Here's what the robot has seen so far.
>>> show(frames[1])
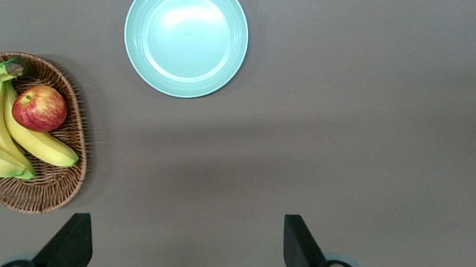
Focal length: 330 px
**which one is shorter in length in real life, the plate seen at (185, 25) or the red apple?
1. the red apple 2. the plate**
1.

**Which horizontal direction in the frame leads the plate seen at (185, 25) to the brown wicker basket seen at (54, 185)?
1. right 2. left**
2.

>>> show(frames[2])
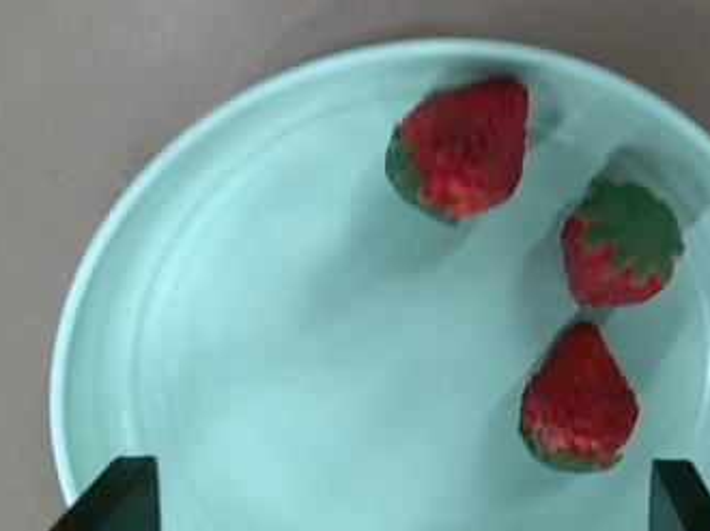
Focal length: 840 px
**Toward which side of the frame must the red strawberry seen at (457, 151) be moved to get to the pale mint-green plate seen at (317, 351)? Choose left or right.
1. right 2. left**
2.

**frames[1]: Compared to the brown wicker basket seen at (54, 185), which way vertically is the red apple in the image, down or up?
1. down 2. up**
2.

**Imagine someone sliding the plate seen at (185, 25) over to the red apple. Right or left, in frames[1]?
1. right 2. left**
2.

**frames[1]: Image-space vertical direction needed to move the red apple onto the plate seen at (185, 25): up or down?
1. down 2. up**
2.

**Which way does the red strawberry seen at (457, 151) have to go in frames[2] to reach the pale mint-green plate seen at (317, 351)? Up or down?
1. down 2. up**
1.

